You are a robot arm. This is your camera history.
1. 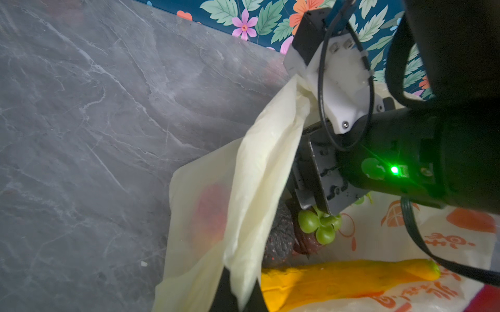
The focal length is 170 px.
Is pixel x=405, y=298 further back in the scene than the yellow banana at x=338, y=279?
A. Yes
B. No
B
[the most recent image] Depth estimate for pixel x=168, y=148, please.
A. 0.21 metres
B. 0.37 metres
A
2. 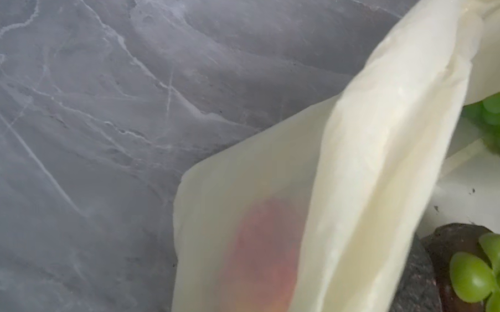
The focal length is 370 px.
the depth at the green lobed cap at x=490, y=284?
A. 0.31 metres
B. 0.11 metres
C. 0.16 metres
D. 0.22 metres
C
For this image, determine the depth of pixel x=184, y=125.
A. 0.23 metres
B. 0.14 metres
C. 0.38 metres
A
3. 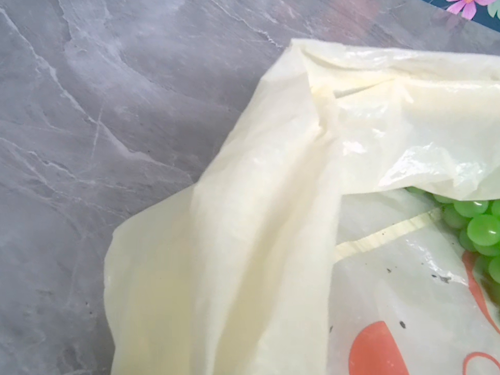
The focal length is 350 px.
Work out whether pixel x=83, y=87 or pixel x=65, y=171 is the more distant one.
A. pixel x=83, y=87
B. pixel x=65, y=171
A
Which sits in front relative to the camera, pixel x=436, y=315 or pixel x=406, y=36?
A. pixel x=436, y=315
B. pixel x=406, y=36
A
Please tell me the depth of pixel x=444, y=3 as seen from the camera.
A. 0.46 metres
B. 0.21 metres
A
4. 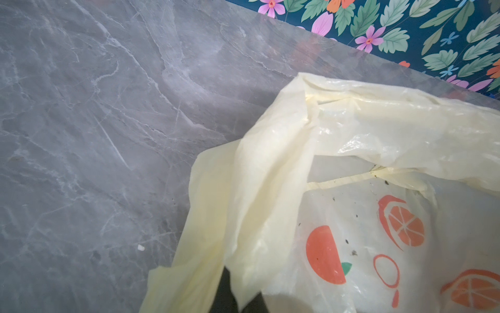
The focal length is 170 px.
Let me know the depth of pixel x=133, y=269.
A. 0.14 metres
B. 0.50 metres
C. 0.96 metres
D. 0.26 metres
A
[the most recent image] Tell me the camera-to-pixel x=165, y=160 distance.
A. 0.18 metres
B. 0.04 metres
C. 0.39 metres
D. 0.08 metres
A
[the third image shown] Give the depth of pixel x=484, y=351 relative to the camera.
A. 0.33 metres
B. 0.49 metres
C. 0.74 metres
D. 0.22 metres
D
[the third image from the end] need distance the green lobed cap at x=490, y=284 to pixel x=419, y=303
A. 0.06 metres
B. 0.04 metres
B
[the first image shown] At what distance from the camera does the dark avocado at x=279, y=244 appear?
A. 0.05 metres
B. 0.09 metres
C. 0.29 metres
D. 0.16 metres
D
